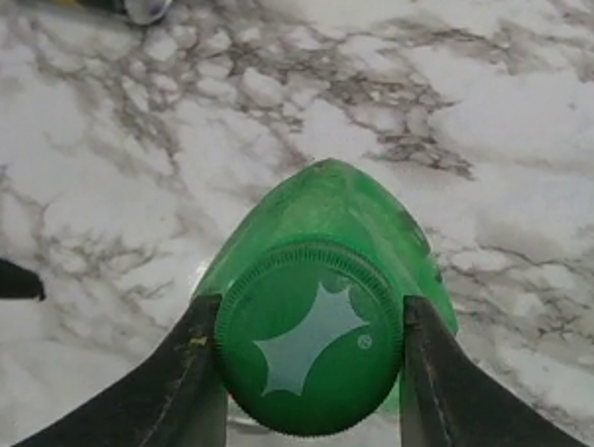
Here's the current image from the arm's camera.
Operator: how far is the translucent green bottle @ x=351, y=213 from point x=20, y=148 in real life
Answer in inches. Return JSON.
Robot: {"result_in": 18.8}
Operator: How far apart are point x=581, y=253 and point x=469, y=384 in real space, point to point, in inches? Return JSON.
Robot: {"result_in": 15.2}
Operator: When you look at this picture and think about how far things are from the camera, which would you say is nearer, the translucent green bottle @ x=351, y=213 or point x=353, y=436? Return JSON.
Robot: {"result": "translucent green bottle @ x=351, y=213"}
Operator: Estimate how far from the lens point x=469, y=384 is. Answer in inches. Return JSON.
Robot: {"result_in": 3.8}
